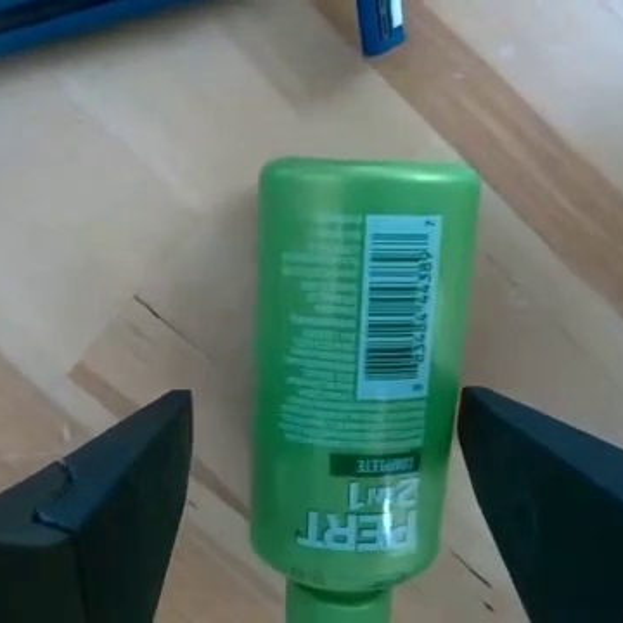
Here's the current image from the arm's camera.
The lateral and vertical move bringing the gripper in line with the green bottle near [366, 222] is 0.2 centimetres right and 3.8 centimetres up.
